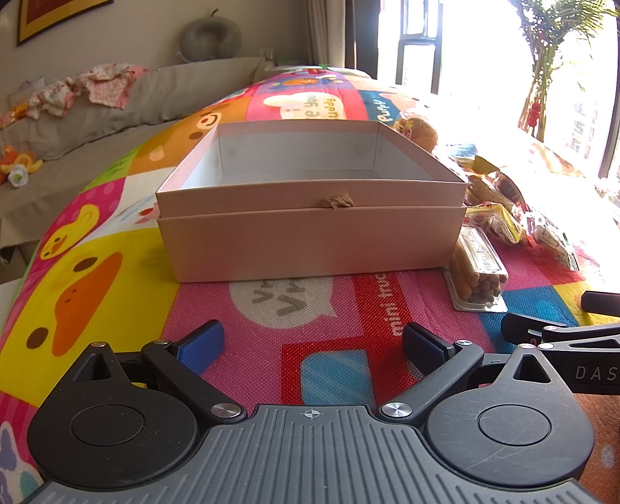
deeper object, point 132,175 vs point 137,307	point 132,175
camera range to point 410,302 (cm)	17.7
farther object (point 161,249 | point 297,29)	point 297,29
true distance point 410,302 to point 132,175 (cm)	44.0
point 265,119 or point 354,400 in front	point 354,400
